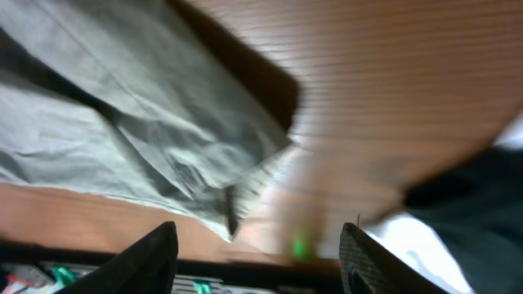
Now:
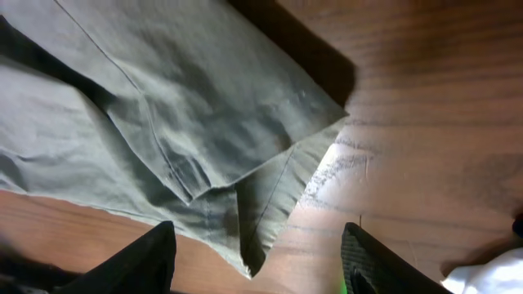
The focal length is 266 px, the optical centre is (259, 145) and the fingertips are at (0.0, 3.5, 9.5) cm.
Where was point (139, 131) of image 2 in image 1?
[146, 145]
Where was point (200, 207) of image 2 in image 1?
[198, 197]
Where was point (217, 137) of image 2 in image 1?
[212, 157]
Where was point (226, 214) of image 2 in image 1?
[217, 200]
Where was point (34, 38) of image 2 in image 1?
[54, 67]
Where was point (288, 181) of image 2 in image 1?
[257, 172]
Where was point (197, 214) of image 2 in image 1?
[196, 201]
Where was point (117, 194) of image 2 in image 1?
[116, 183]
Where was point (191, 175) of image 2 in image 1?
[192, 177]
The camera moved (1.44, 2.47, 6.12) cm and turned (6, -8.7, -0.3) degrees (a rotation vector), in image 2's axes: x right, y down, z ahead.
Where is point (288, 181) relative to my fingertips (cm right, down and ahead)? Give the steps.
Same point in image 1: (257, 172)
Lens distortion: small
Without the rotation = (257, 172) rotated by (-6, 8.7, 0.3) degrees = (298, 201)
Disparity in y = 201 - 181 = 20 px
Pixels from centre = 201 - 145 = 56 px
Depth = (focal length * move down - pixels from centre * move ahead) / disparity = (266 * 2.47 - 56 * 6.12) / 20 = (657.02 - 342.72) / 20 = 314.3 / 20 = 15.7 cm
Right of the camera = (x - centre x) * depth / focal length = (288 - 259) * 15.7 / 266 = 1.7 cm
Down from the camera = (y - centre y) * depth / focal length = (181 - 145) * 15.7 / 266 = 2.1 cm
From the fingertips = (right, down, depth) - fingertips = (1.7, 2.1, 15.7) - (0.0, 3.5, 9.5) = (1.7, -1.4, 6.2) cm
Between the fingers? no
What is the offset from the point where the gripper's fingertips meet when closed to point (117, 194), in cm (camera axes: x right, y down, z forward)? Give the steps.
Same point in image 1: (116, 183)
Lens distortion: small
Without the rotation = (116, 183) rotated by (-6, 8.7, 0.3) degrees = (162, 208)
Disparity in x = 162 - 117 = 45 px
Pixels from centre = 162 - 259 = -97 px
Depth = (focal length * move right - pixels from centre * move ahead) / disparity = (266 * 1.44 - (-97) * 6.12) / 45 = (383.04 - (-593.64)) / 45 = 976.68 / 45 = 21.7 cm
Right of the camera = (x - centre x) * depth / focal length = (117 - 259) * 21.7 / 266 = -11.6 cm
Down from the camera = (y - centre y) * depth / focal length = (194 - 145) * 21.7 / 266 = 4.0 cm
From the fingertips = (right, down, depth) - fingertips = (-11.6, 4.0, 21.7) - (0.0, 3.5, 9.5) = (-11.6, 0.5, 12.2) cm
Between the fingers? no
